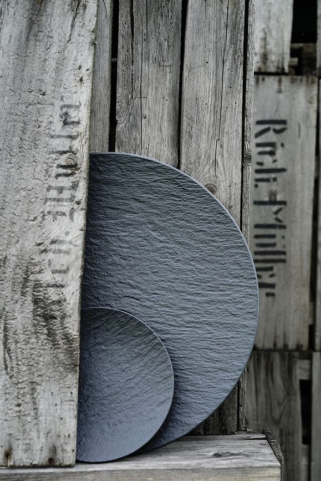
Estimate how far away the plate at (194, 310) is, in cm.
77.7
